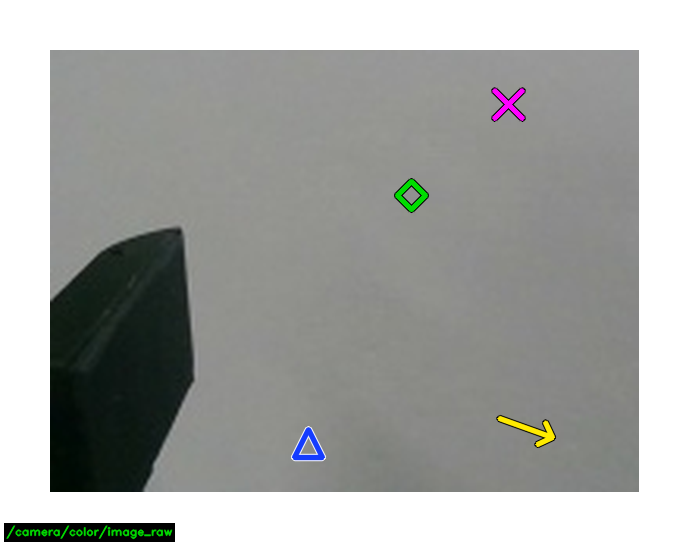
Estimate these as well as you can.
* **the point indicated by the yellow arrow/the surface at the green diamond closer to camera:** The point indicated by the yellow arrow.
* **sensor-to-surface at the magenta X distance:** 240 millimetres.
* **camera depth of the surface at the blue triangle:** 186 millimetres.
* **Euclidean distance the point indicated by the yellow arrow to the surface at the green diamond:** 89 millimetres.
